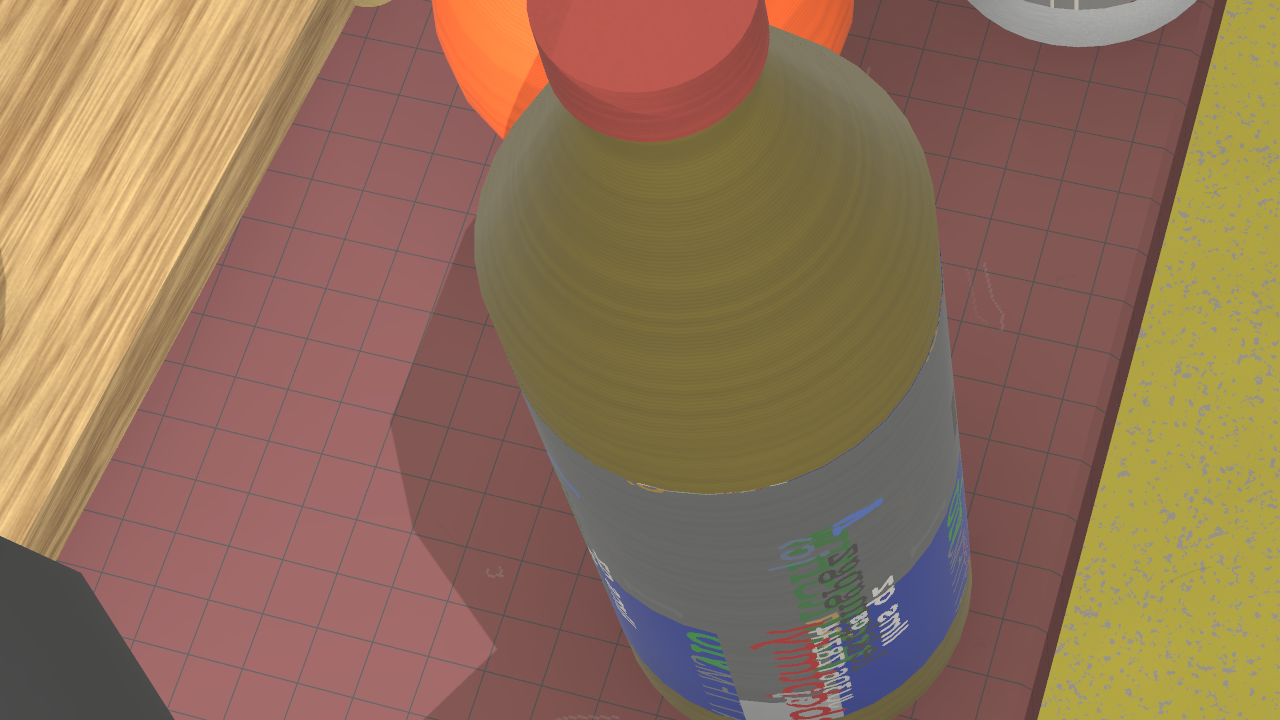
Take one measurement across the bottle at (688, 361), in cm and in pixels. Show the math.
Physical size ~ 6.8 cm
Opposite edges: (516, 379), (948, 335)
Apparent size = sqrt((948 - 516)**2 + (379 - 335)**2) = 434 px
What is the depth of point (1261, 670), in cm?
127.5
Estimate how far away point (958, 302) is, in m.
0.593
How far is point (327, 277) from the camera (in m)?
0.615
